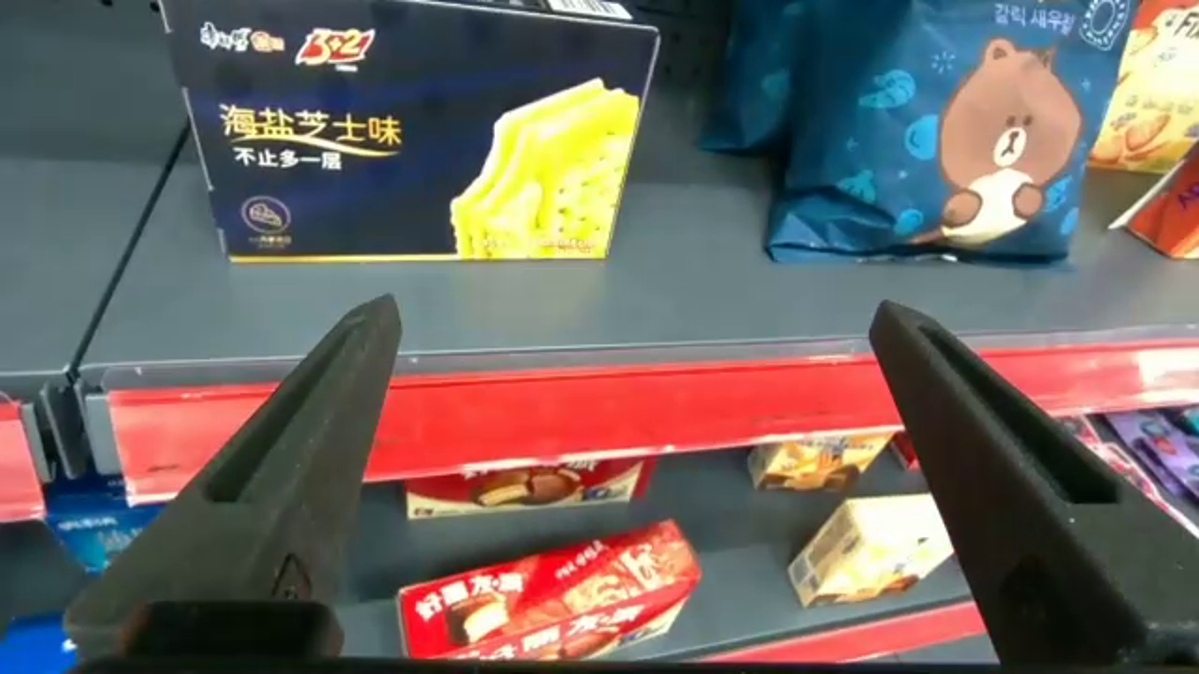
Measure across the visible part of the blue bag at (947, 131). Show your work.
Physical size ≈ 16.1 cm
Endpoints: (793, 131), (1096, 131)
Size in pixels = 1096 - 793 = 303 px
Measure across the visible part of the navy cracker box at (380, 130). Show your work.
Physical size ≈ 16.5 cm
Endpoints: (195, 130), (636, 130)
Size in pixels = 636 - 195 = 441 px
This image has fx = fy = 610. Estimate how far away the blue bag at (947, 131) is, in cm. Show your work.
Distance = focal length * physical size / size in pixels = 610 * 16.1 / 303 = 32.4 cm
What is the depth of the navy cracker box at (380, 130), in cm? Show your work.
Distance = focal length * physical size / size in pixels = 610 * 16.5 / 441 = 22.8 cm
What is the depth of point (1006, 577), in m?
0.080
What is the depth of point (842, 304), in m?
0.308
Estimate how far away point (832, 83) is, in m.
0.328
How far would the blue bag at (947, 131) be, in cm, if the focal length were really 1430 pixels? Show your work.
Distance = focal length * physical size / size in pixels = 1430 * 16.1 / 303 = 76.0 cm
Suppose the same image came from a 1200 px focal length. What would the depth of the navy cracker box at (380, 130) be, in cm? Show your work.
Distance = focal length * physical size / size in pixels = 1200 * 16.5 / 441 = 44.9 cm
